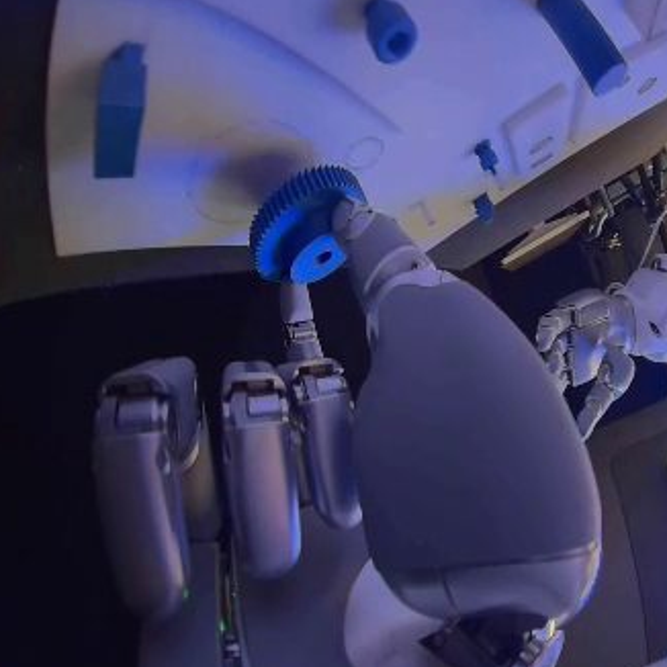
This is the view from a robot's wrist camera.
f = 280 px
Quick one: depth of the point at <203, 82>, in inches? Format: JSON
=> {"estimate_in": 2.9}
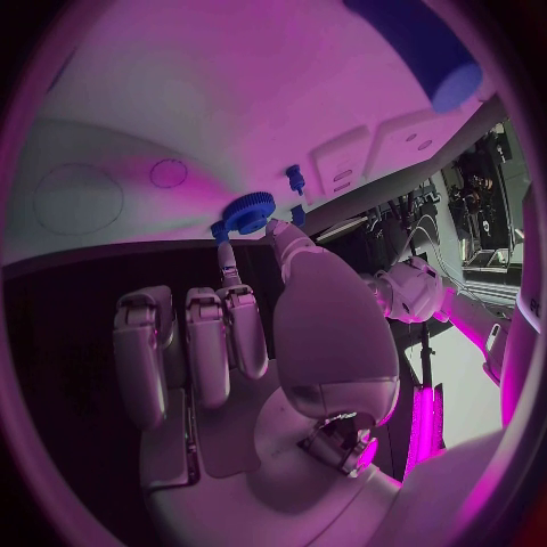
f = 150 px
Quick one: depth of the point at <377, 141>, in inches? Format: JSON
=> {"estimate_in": 4.0}
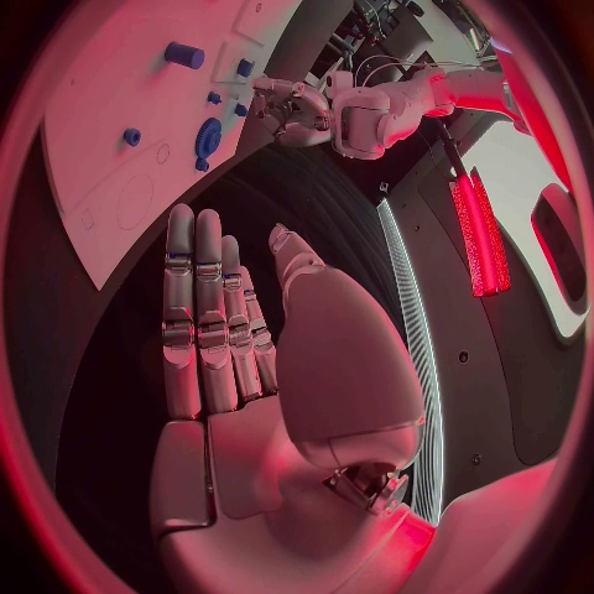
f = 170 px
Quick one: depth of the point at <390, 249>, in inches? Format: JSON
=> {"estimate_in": 82.5}
